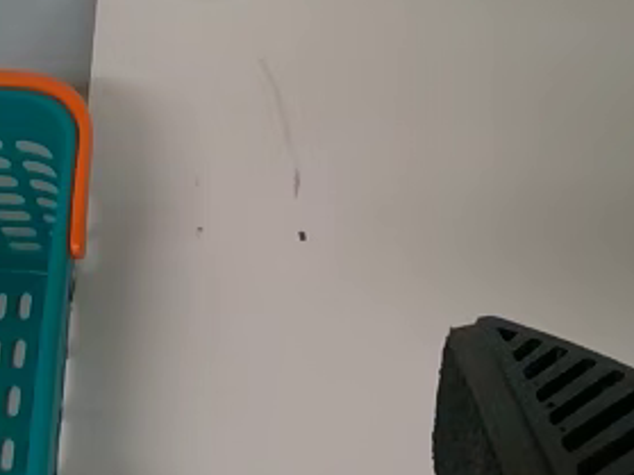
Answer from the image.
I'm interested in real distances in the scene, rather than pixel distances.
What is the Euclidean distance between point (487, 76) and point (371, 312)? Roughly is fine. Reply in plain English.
The Euclidean distance from point (487, 76) to point (371, 312) measures 18 cm.
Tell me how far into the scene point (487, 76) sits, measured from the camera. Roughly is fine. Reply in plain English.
In this image, the depth of point (487, 76) is roughly 57 cm.
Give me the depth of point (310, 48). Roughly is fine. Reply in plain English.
The estimated depth of point (310, 48) from the camera is 57 cm.
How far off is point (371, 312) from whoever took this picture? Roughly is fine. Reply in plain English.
Along the camera's viewing axis, point (371, 312) is 48 cm out.
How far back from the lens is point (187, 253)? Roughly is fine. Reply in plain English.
Point (187, 253) lies at roughly 50 cm from the camera.
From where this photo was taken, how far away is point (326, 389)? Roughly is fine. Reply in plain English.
Relative to the camera, point (326, 389) sits at a depth of 46 cm.
